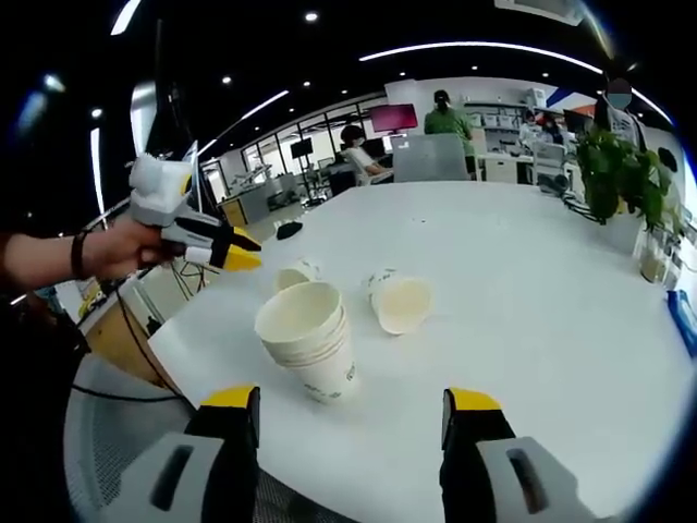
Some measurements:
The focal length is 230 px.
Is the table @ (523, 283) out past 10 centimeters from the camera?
Yes

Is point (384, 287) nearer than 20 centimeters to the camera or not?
No

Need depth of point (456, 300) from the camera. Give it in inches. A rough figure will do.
Roughly 12 inches

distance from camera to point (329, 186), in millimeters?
Roughly 4207 millimeters

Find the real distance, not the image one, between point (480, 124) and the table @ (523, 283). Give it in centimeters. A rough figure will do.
Roughly 472 centimeters

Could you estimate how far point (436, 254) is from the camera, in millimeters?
Roughly 413 millimeters

